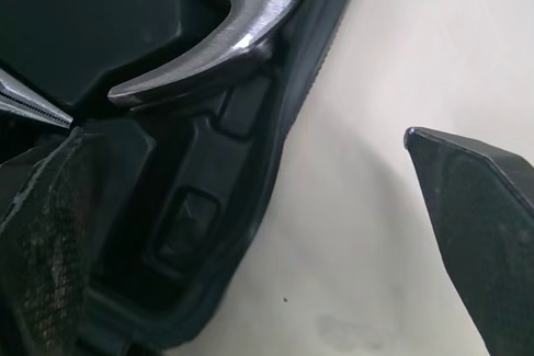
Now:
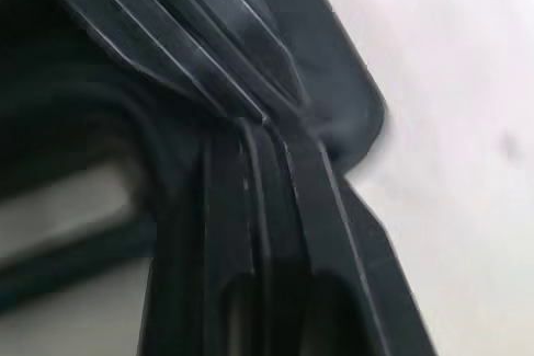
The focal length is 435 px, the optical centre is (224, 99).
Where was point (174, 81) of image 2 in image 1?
moved
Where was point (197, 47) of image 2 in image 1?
moved
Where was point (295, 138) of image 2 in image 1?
on the gripper
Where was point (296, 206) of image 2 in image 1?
on the gripper
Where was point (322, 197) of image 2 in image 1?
on the gripper
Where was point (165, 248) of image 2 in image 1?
on the gripper
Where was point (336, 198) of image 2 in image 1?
on the gripper
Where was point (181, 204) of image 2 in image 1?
on the gripper
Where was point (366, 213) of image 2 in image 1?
on the gripper
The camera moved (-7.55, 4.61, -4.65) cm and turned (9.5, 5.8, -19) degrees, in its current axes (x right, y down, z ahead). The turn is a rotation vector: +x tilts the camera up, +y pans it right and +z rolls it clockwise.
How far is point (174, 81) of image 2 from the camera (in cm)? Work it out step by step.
In image 1: it moved, so can't triangulate
Estimated depth ≈ 8.4 cm
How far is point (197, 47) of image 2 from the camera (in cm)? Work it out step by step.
In image 1: it moved, so can't triangulate
Estimated depth ≈ 8.4 cm
